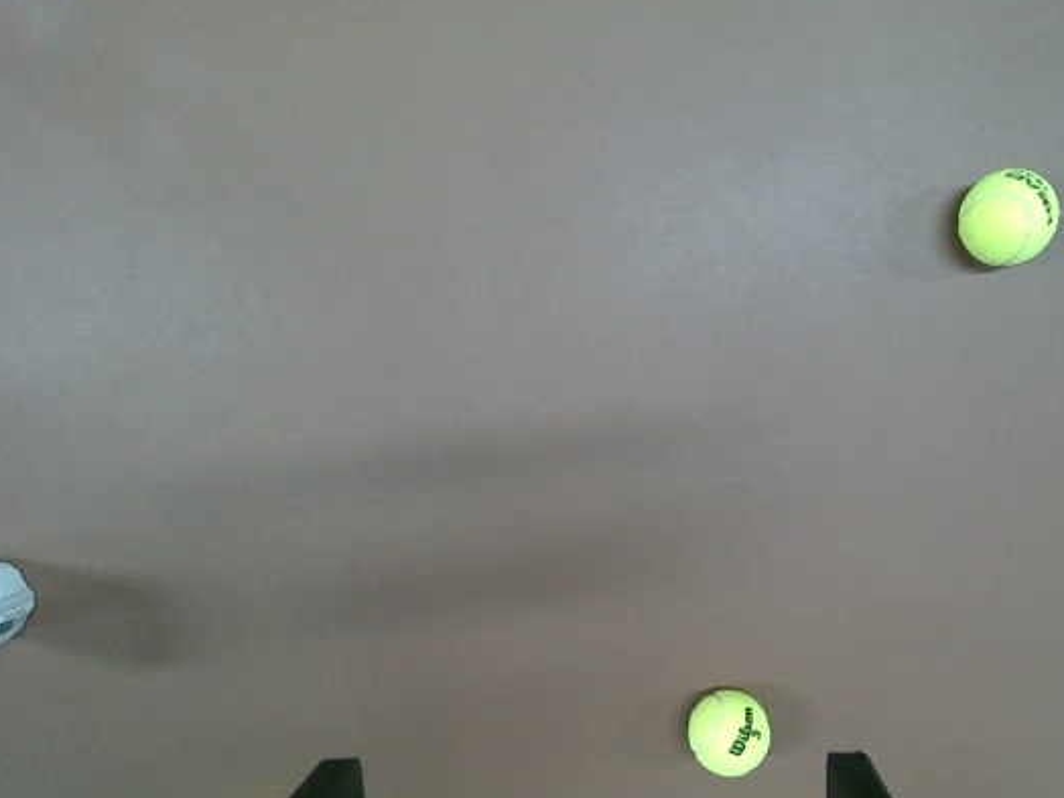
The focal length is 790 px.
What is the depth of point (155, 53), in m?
0.58
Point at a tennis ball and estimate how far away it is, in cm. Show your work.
Position in the image: (1012, 204)
Endpoints: (1009, 169), (1009, 264)
Size in pixels = 264 − 169 = 95 px
True size ≈ 6.6 cm
Distance from the camera = focal length × true size ÷ size in pixels = 790 × 6.6 ÷ 95 = 54.9 cm
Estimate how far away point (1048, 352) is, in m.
0.62
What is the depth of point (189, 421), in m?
0.64
